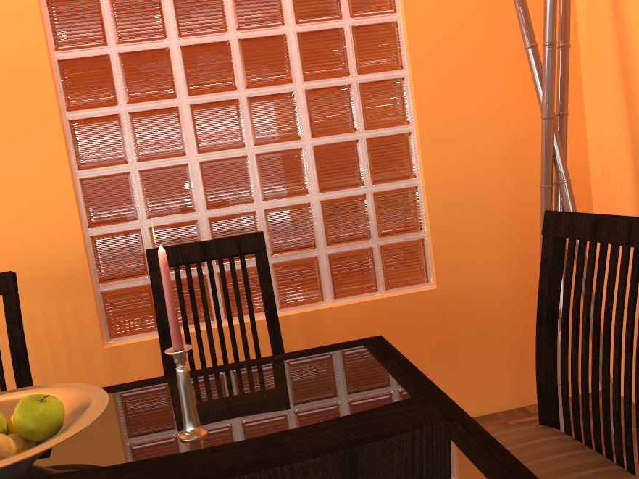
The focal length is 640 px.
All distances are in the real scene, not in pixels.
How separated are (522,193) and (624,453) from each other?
2.79 feet

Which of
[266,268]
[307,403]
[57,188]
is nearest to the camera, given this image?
[307,403]

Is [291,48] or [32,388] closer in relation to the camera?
[32,388]

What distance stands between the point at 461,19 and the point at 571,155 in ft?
1.93

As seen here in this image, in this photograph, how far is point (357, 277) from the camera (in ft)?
6.94

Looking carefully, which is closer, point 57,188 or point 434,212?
point 57,188

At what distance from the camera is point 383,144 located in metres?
2.08

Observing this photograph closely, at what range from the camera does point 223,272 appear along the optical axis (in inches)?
60.0

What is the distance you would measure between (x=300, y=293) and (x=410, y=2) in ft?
3.23

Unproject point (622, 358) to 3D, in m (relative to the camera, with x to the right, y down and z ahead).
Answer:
(1.02, 0.40, 2.19)

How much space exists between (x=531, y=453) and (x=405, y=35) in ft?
4.61

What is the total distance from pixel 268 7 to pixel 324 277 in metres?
0.86

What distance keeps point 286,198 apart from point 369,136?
0.33 meters

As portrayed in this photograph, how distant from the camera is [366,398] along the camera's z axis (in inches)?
39.4

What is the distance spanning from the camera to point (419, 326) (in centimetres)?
215

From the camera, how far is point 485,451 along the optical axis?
79 cm

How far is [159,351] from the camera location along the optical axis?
78.9 inches

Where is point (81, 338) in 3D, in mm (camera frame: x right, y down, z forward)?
(-730, 302, 1957)

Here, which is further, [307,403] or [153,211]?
[153,211]

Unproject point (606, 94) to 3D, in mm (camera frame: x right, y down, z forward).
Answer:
(908, -458, 2049)

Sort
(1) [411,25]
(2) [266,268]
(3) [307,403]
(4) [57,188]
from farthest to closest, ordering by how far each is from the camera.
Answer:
(1) [411,25]
(4) [57,188]
(2) [266,268]
(3) [307,403]

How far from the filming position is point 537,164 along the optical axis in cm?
217

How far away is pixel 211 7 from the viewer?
6.38ft
